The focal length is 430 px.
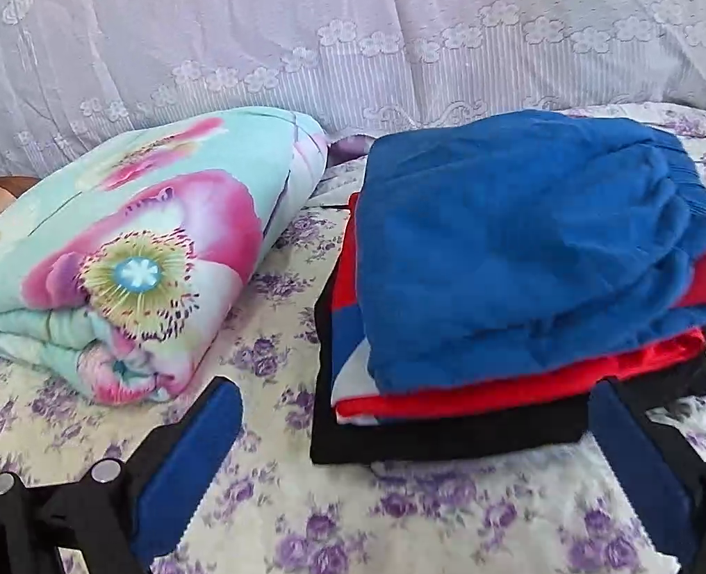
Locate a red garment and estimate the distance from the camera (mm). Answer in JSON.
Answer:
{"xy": [558, 383], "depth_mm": 200}

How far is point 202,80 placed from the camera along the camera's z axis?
55.7cm

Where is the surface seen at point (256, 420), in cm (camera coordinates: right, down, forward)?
(-7.1, 9.5, 29.1)

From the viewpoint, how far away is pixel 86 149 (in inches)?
26.11

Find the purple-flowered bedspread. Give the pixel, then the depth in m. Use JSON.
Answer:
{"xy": [419, 571], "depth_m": 0.194}

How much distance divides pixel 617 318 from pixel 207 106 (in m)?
0.61

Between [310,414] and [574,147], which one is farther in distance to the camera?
[310,414]

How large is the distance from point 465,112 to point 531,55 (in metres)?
0.12

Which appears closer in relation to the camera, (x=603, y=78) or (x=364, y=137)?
(x=603, y=78)

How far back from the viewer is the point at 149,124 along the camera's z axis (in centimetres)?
61.8

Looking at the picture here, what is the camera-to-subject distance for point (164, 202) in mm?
351

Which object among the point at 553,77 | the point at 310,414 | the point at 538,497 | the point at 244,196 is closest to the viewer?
the point at 538,497

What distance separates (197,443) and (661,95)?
62.9cm

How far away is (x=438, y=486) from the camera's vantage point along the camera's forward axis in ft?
0.78

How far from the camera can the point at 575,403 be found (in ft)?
0.69

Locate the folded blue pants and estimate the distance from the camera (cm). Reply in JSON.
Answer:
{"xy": [530, 238], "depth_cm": 20.5}

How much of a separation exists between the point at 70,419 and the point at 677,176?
47.3 cm

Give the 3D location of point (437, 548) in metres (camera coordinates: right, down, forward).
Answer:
(0.042, 0.148, 0.205)

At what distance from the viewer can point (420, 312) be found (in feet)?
0.65

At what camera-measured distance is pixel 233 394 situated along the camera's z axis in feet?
0.37

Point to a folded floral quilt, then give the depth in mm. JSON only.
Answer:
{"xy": [141, 258], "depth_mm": 294}
